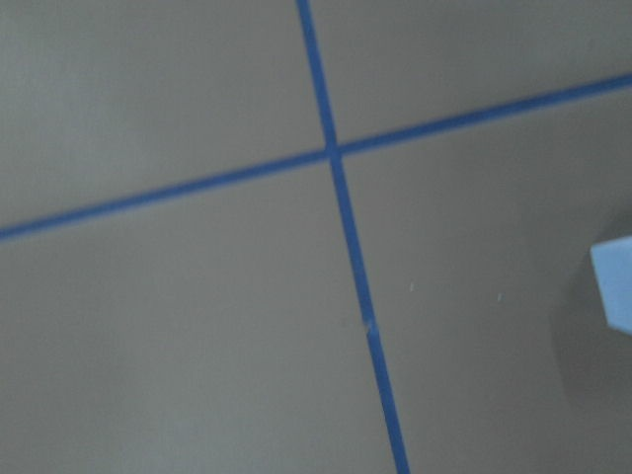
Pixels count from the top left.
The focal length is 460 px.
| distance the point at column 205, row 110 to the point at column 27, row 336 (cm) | 23.9 |
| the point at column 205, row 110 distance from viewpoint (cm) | 37.1 |
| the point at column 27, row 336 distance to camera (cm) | 38.0 |
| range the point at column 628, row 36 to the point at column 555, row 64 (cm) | 5.8 |
